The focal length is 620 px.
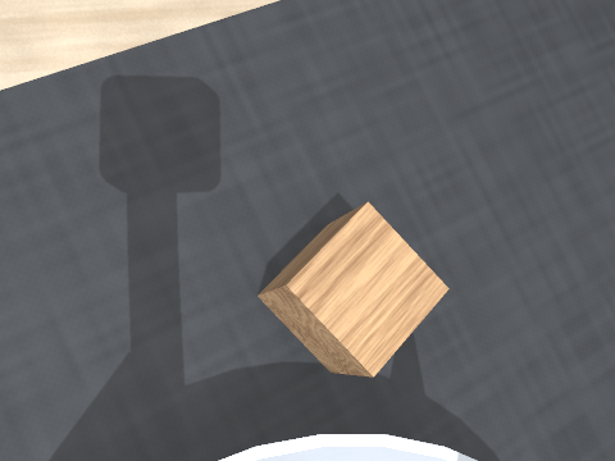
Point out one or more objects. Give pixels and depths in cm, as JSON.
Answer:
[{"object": "block", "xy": [354, 293], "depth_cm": 17.9}]

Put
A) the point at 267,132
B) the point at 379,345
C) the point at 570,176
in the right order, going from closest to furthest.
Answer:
the point at 379,345
the point at 267,132
the point at 570,176

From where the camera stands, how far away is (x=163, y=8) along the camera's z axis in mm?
216

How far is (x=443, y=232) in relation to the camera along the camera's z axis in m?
0.23

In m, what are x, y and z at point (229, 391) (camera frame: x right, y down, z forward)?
(-0.025, 0.052, 0.198)

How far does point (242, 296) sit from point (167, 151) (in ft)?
0.18

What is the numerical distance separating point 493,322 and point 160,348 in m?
0.12

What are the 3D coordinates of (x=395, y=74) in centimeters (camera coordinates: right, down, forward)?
(3.4, -6.0, 23.9)

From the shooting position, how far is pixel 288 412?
20.3 centimetres

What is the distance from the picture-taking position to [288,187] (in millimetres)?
218

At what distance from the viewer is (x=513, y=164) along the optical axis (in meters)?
0.25

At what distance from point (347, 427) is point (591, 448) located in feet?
0.32

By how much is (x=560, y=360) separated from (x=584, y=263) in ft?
0.13

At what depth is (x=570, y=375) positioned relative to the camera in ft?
0.78

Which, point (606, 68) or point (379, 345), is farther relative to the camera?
point (606, 68)

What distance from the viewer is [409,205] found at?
0.757 ft

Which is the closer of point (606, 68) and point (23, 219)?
point (23, 219)

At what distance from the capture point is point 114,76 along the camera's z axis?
20.6cm
